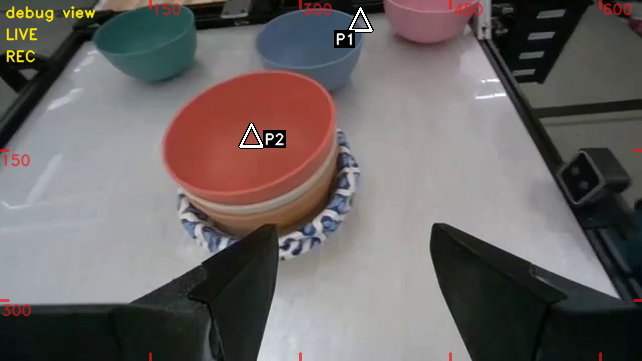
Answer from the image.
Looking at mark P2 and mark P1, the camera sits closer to mark P2.
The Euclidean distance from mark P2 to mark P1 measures 39.9cm.
